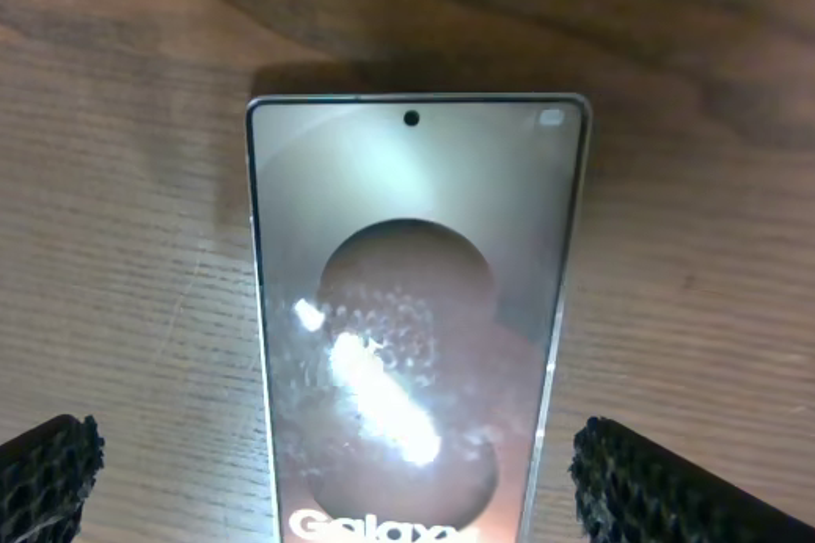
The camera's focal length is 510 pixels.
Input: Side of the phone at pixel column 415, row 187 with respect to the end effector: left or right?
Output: right
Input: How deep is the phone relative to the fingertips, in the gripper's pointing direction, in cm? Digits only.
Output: 4.5
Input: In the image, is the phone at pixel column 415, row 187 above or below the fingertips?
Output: above
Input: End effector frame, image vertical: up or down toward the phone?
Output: up
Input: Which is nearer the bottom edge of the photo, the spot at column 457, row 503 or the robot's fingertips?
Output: the spot at column 457, row 503
